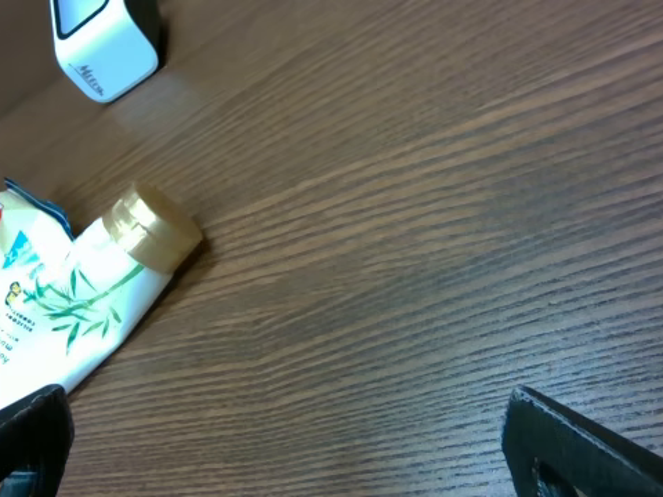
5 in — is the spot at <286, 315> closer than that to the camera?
No
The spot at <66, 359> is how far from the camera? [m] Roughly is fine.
It's about 0.23 m away.
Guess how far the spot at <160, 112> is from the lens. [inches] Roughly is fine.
I'd say 14 in.
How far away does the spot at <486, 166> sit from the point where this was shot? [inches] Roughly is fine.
About 8 in.
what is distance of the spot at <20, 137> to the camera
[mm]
It's about 519 mm away.
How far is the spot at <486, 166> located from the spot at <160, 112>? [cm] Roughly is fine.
28 cm
